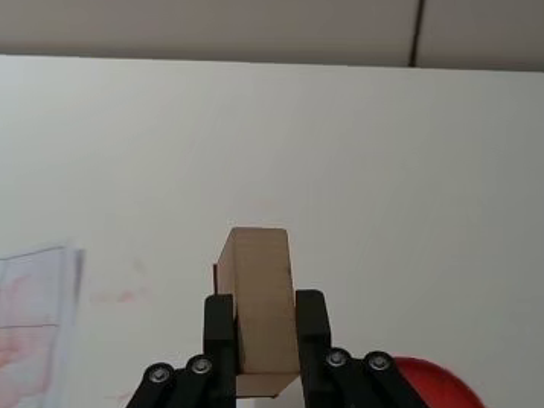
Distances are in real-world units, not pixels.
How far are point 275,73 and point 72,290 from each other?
17.5 cm

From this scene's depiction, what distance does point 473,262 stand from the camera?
28.9 cm

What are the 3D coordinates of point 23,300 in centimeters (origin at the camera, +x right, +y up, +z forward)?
(-11.8, -4.6, 28.3)

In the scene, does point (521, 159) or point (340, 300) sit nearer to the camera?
point (340, 300)

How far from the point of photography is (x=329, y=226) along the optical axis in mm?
302

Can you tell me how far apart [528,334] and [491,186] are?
7.7cm

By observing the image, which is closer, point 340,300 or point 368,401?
point 368,401

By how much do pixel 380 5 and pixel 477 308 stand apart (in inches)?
6.99

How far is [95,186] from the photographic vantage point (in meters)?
0.321

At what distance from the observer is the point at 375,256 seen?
0.292 meters

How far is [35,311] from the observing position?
280 millimetres

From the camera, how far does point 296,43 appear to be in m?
0.373

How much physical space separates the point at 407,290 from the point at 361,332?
30mm

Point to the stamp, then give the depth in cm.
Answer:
(259,290), 17.0 cm

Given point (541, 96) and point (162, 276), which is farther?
point (541, 96)

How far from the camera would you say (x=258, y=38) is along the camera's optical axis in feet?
1.227

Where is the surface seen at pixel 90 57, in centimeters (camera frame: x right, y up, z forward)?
(-12.6, 10.3, 40.7)

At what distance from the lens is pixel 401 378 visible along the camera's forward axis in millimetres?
146
